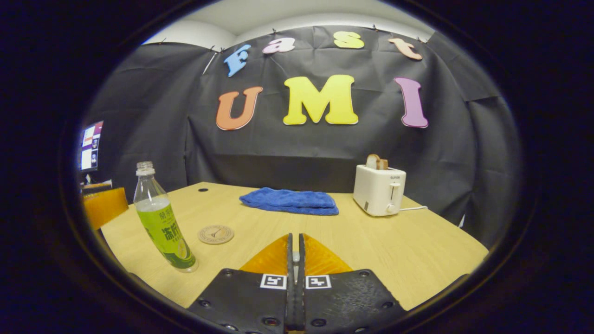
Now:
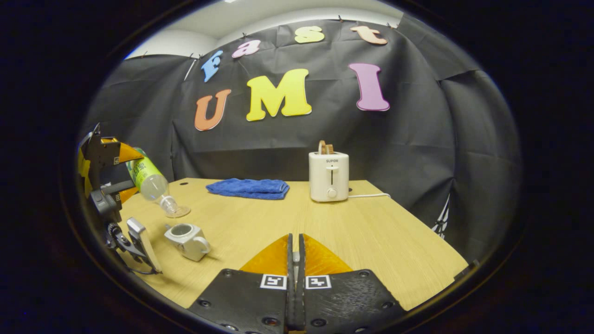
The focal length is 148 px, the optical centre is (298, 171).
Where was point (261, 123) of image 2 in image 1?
[300, 128]
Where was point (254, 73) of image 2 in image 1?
[291, 72]
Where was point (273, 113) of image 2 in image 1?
[315, 119]
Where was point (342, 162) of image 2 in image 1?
[402, 179]
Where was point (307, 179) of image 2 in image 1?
[350, 191]
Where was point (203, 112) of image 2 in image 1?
[227, 110]
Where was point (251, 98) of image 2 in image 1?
[290, 100]
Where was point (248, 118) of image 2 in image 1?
[286, 121]
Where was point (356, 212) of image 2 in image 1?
[412, 226]
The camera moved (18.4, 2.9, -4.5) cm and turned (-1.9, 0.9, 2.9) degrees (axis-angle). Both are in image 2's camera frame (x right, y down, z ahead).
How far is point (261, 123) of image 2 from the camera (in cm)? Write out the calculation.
In image 1: (300, 128)
Lens distortion: too large to triangulate
Depth: about 70.7 cm
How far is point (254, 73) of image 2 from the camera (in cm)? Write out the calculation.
In image 1: (291, 72)
Lens distortion: too large to triangulate
Depth: about 67.0 cm
